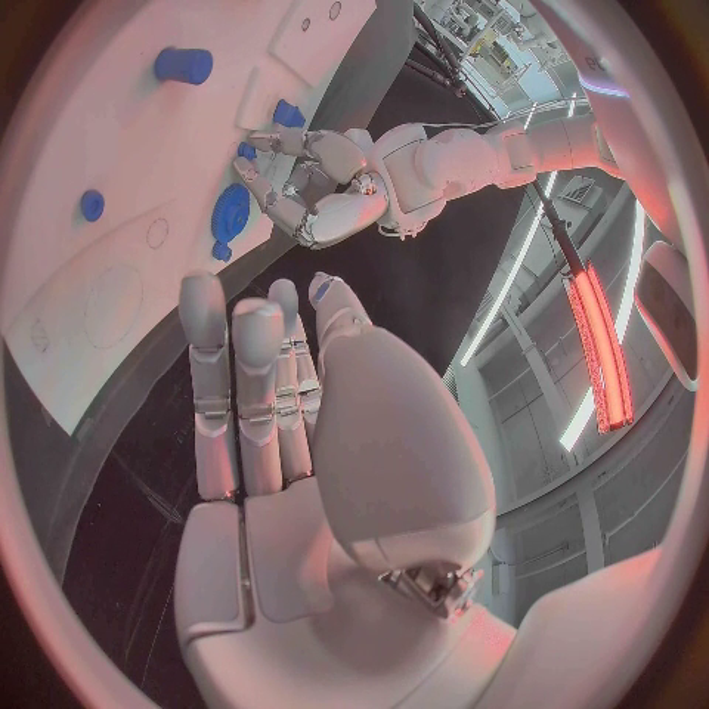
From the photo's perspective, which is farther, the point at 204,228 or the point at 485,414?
the point at 485,414

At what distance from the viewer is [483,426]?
176.4cm

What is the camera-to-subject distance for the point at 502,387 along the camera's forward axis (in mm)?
2233

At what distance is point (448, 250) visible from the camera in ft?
2.918

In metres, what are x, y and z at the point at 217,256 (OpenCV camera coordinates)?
(-0.168, -0.101, 0.215)

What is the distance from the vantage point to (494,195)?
0.735 m

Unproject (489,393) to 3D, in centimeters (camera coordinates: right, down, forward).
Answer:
(197.3, 44.6, 233.7)

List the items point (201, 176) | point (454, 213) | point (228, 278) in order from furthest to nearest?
point (454, 213) > point (228, 278) > point (201, 176)

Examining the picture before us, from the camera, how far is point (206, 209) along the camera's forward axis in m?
0.161

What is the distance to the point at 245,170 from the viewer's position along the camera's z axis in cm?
16.2

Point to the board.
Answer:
[89, 282]

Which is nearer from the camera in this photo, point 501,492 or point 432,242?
point 432,242

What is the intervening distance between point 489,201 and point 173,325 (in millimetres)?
1255

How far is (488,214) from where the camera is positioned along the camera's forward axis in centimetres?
79.1

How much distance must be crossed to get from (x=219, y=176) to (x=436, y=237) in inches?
37.85

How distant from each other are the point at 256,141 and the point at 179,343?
24.4 centimetres

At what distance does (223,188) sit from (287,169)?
5.84 inches

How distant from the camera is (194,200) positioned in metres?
0.138
